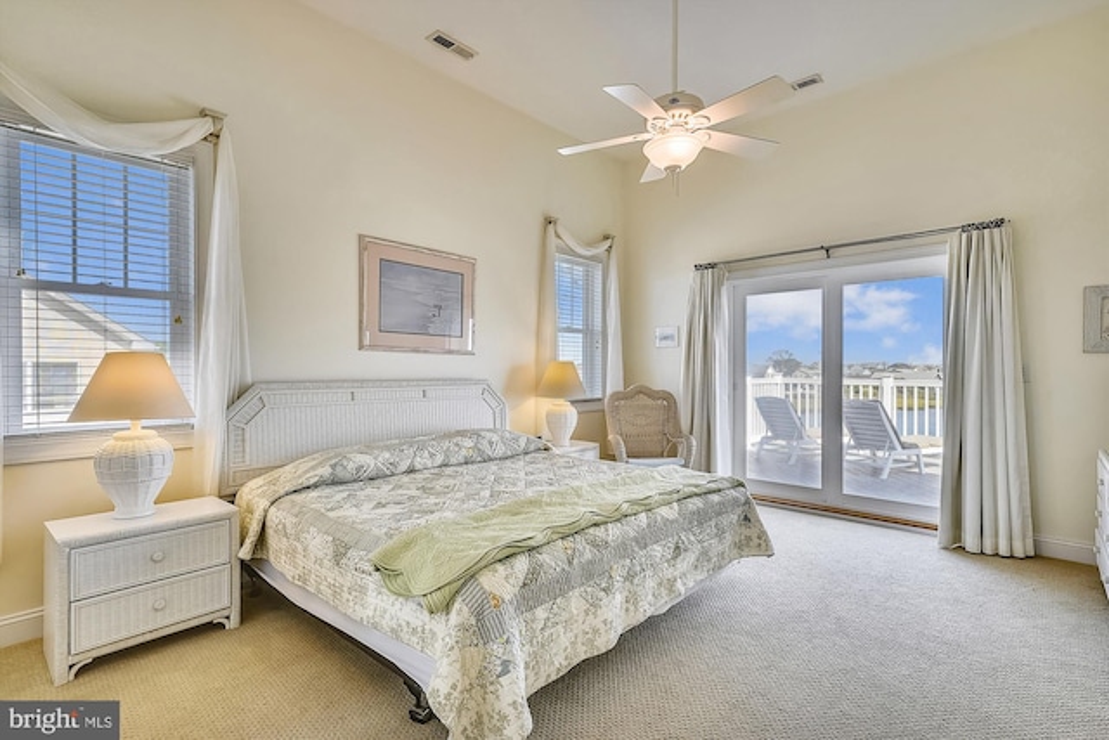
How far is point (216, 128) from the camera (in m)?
2.895
